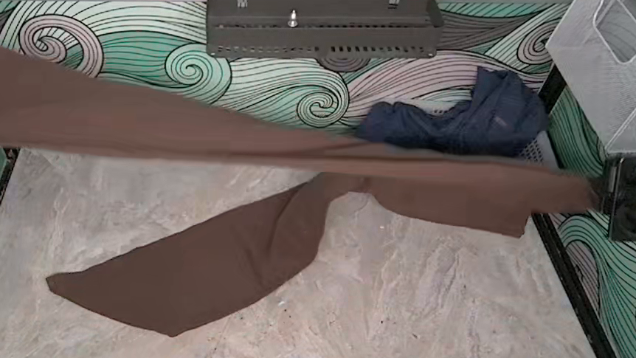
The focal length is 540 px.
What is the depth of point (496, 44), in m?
1.107
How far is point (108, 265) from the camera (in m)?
1.036
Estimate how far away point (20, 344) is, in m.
0.935
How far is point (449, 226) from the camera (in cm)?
107.1
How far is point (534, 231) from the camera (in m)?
1.103
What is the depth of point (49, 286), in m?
0.992
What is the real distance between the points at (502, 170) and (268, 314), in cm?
47.2
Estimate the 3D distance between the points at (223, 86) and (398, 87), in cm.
38.8
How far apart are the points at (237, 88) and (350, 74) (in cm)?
25.0
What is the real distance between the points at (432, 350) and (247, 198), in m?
0.470
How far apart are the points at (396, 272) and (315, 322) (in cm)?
19.7
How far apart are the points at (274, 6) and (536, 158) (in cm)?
63.7
